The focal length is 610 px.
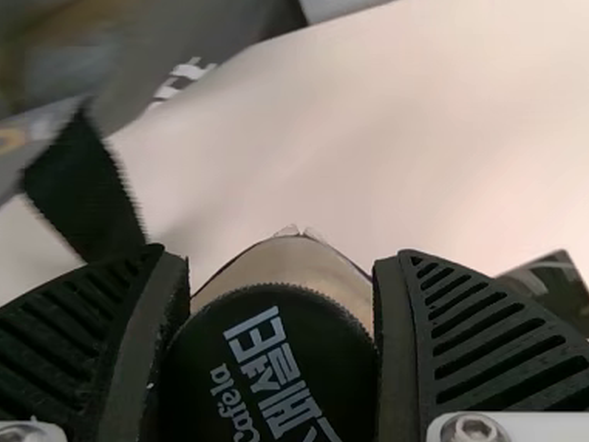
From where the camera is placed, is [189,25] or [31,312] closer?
[31,312]

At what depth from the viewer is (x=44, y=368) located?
87 millimetres

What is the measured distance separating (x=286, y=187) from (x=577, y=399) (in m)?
0.289

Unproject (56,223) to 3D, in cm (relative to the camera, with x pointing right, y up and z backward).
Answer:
(-6.5, -0.1, -16.8)

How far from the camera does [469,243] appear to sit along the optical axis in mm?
347

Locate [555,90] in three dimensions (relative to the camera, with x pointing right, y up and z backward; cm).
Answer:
(17.1, 8.5, -38.4)

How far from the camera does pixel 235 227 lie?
353 millimetres

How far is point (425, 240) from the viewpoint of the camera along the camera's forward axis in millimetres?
348

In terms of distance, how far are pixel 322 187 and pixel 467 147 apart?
9.5 cm

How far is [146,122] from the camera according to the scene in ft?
1.239

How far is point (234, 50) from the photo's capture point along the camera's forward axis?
383 millimetres

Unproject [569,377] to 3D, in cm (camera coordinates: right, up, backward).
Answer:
(3.9, -2.2, -8.3)

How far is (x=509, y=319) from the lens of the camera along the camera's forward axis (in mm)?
95

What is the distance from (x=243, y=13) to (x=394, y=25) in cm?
11.2

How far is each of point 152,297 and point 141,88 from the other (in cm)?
23.0

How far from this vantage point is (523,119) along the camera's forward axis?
1.236 ft

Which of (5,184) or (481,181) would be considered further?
(481,181)

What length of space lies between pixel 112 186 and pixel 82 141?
20mm

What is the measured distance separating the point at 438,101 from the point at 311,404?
0.317 m

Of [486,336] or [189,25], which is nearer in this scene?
[486,336]

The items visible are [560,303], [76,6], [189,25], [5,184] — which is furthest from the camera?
[76,6]

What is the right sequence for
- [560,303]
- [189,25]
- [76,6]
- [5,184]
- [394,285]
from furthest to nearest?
[76,6]
[560,303]
[189,25]
[5,184]
[394,285]

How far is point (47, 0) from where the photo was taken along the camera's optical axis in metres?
0.428
